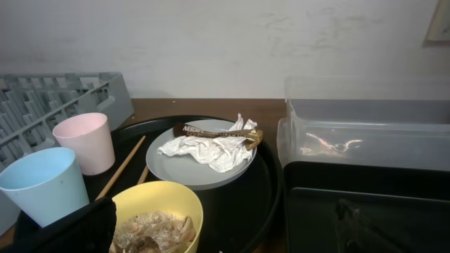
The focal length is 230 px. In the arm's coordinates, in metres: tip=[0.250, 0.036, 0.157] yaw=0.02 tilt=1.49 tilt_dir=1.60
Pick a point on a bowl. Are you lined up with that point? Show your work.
Bowl: pixel (188, 208)
Going straight down, the gripper lands: below the picture
Offset right in the picture ~ -0.051 m
Offset up in the picture ~ 0.125 m
Picture right, in the arm's axes = (cos(yaw), sin(yaw)) = (cos(0.02), sin(0.02)) = (1.000, 0.020)
Picture up, in the arm's axes = (-sin(yaw), cos(yaw)) = (-0.020, 1.000)
Move = offset right * picture right + offset up * picture up = -0.051 * (1.000, 0.020) + 0.125 * (-0.020, 1.000) = (-0.053, 0.124) m
New position = tip + move = (0.250, 0.036) + (-0.053, 0.124) = (0.197, 0.160) m
Distance to move = sqrt((-0.053)**2 + 0.124**2) = 0.135 m
Lined up (within 0.02 m)? 0.135 >= 0.02, so no
